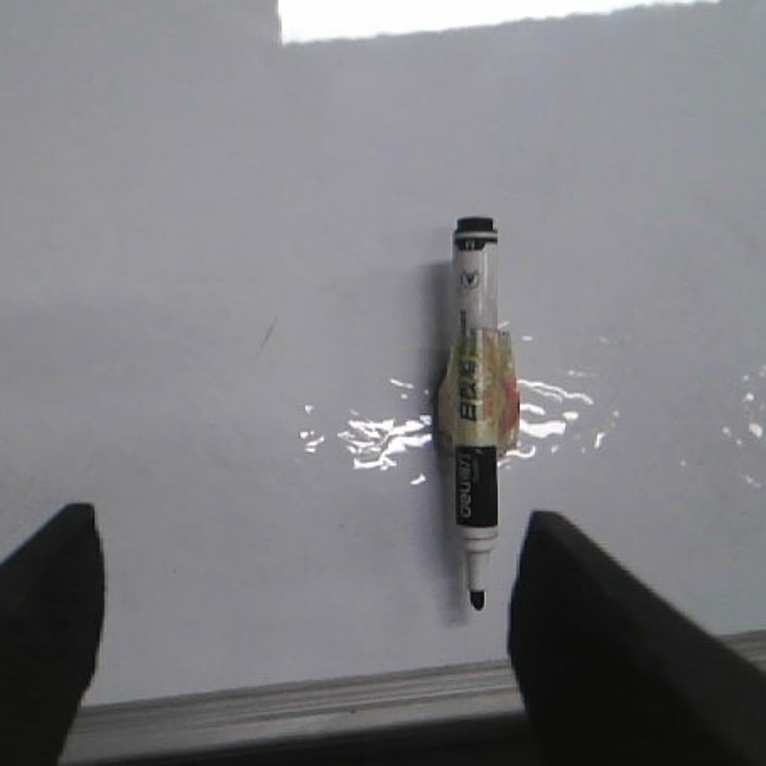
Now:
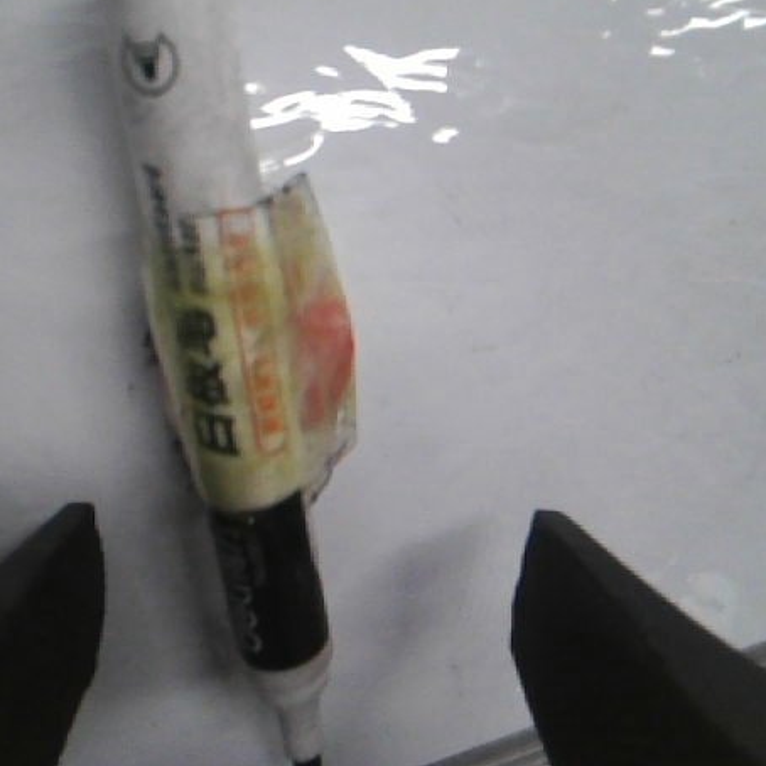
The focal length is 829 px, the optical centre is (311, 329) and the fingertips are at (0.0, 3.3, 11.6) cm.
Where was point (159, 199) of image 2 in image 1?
[463, 322]
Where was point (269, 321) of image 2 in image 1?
[494, 371]
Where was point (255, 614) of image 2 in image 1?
[470, 497]
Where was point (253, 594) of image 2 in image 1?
[471, 487]
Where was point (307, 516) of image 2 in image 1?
[496, 460]
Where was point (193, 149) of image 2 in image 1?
[479, 306]
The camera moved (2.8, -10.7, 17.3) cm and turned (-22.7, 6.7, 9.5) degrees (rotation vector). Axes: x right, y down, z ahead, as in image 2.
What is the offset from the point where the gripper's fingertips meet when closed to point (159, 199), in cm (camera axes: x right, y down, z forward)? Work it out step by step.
In image 1: (463, 322)
Lens distortion: small
With the camera's turn undone = (463, 322) rotated by (22.7, -6.7, -9.5) degrees = (341, -42)
Parallax in y = -42 - 199 = -241 px
Pixels from centre = -42 - 329 = -371 px
Depth = (focal length * move down - pixels from centre * move ahead) / parallax = (829 * (-10.7) - (-371) * 17.3) / (-241) = (-8870.3 - (-6418.3)) / (-241) = -2452 / (-241) = 10.2 cm
Right of the camera = (x - centre x) * depth / focal length = (159 - 311) * 10.2 / 829 = -1.9 cm
Down from the camera = (y - centre y) * depth / focal length = (199 - 329) * 10.2 / 829 = -1.6 cm
From the fingertips = (right, down, depth) - fingertips = (-1.9, -1.6, 10.2) - (0.0, 3.3, 11.6) = (-1.9, -4.9, -1.4) cm
Between the fingers? no
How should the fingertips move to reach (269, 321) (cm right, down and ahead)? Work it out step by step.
In image 1: (494, 371)
Lens distortion: small
With the camera's turn undone = (494, 371) rotated by (22.7, -6.7, -9.5) degrees = (379, 9)
Parallax in y = 9 - 321 = -312 px
Pixels from centre = 9 - 329 = -320 px
Depth = (focal length * move down - pixels from centre * move ahead) / parallax = (829 * (-10.7) - (-320) * 17.3) / (-312) = (-8870.3 - (-5536)) / (-312) = -3334.3 / (-312) = 10.7 cm
Right of the camera = (x - centre x) * depth / focal length = (269 - 311) * 10.7 / 829 = -0.5 cm
Down from the camera = (y - centre y) * depth / focal length = (321 - 329) * 10.7 / 829 = -0.1 cm
From the fingertips = (right, down, depth) - fingertips = (-0.5, -0.1, 10.7) - (0.0, 3.3, 11.6) = (-0.5, -3.4, -0.9) cm
Between the fingers? no
